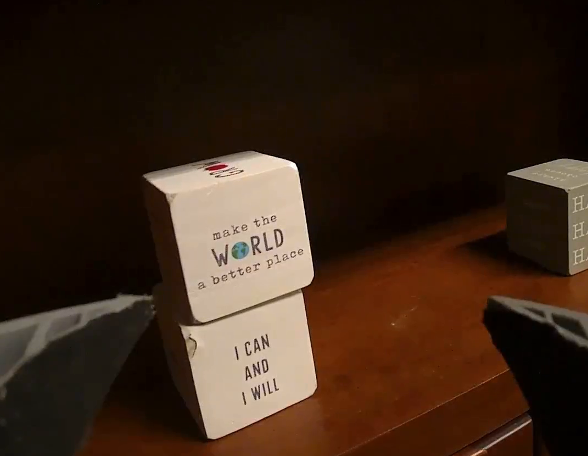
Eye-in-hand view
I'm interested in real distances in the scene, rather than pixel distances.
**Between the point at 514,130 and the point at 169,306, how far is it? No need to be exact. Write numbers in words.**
Fifty-four centimetres.

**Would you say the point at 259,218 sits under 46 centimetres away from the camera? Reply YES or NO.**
YES.

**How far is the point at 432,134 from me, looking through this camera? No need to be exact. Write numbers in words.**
Sixty-two centimetres.

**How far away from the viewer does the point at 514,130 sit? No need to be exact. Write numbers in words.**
Sixty-seven centimetres.

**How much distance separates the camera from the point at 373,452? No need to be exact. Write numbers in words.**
Thirty centimetres.

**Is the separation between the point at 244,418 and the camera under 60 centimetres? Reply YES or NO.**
YES.

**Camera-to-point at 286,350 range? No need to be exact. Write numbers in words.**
Thirty-three centimetres.

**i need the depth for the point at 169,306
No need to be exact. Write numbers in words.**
Thirty-two centimetres.

